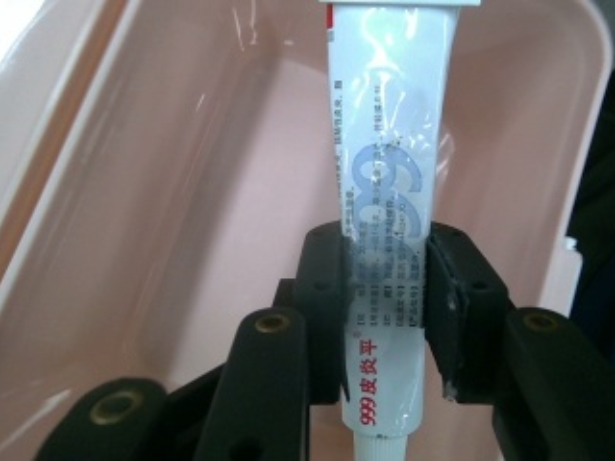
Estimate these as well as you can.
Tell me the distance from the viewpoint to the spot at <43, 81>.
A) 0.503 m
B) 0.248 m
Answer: B) 0.248 m
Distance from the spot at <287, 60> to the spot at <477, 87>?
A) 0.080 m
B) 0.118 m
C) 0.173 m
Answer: B) 0.118 m
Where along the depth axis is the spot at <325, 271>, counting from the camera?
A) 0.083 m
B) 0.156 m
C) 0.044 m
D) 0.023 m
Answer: A) 0.083 m
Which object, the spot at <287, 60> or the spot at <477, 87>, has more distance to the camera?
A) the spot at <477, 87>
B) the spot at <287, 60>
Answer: B) the spot at <287, 60>
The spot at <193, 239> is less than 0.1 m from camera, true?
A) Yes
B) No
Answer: B) No
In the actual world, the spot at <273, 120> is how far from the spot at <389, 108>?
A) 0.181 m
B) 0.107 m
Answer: A) 0.181 m
